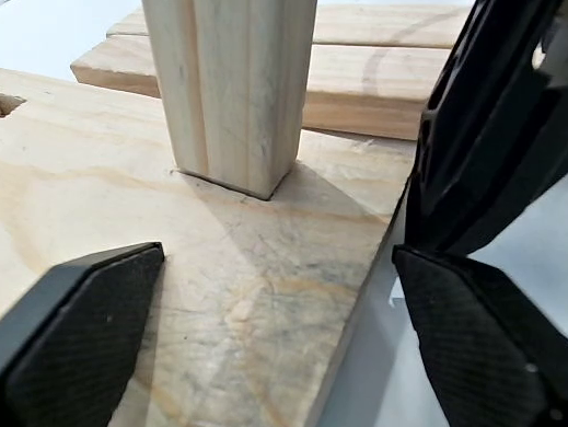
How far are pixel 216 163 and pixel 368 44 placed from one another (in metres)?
0.102

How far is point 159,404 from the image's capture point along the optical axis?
7.2 cm

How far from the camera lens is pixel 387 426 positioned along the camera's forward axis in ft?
0.290

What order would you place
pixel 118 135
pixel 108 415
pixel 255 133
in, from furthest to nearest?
pixel 118 135
pixel 255 133
pixel 108 415

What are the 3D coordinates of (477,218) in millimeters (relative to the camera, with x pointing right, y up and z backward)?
(51, -1, -89)

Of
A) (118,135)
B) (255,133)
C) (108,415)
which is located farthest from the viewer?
(118,135)

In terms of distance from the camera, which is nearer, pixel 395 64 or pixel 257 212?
pixel 257 212

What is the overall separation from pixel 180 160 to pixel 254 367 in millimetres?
71

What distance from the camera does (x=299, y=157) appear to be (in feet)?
0.381

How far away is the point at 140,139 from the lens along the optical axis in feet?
0.422

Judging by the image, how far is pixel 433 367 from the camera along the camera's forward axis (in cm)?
7.4

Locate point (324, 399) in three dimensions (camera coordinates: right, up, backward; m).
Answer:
(0.010, -0.044, -0.077)

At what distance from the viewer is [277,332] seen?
0.080 m

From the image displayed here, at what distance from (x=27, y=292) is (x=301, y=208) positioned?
0.070 meters

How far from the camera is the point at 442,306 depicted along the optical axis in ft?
0.232

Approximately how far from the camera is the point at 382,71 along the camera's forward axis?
14.1cm

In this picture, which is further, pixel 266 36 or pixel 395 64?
pixel 395 64

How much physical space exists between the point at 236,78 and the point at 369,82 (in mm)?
69

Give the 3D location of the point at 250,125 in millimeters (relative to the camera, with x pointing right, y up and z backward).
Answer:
(-10, 25, -97)

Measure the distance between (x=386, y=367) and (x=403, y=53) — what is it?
0.418 ft

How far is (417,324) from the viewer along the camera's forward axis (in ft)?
0.261

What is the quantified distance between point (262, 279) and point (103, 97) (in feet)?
0.392
